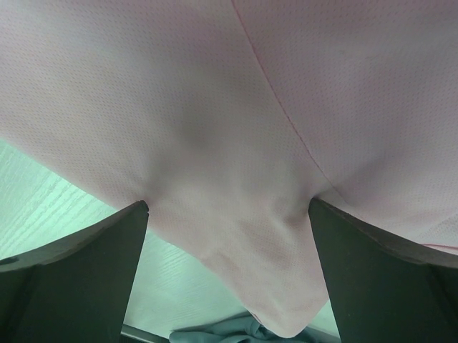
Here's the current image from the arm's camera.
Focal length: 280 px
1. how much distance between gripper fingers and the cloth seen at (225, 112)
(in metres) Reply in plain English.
It's 0.055 m.
